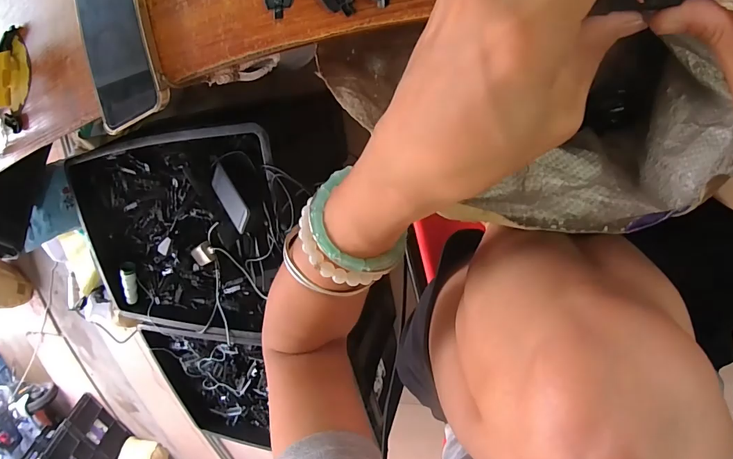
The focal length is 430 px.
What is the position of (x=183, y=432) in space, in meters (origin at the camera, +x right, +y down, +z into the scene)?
(-1.049, 1.081, 1.996)

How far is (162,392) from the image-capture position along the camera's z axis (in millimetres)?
1827

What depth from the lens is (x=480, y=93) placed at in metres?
0.119

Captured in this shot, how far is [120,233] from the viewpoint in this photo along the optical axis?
87.6cm

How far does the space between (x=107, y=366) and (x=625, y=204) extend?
232.5cm

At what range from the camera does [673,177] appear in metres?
0.262

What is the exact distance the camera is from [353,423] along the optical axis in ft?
0.806

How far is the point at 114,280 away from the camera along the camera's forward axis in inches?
36.43

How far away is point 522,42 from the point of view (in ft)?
0.339

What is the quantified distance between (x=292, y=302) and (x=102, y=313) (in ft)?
3.898

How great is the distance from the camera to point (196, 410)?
1.100 metres

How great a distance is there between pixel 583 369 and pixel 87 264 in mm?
1294

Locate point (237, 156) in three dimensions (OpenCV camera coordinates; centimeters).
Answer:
(-21.6, -12.0, 68.0)

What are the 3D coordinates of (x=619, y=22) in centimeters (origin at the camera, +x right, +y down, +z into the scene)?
(8.7, -7.6, 11.9)

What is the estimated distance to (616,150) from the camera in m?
0.345
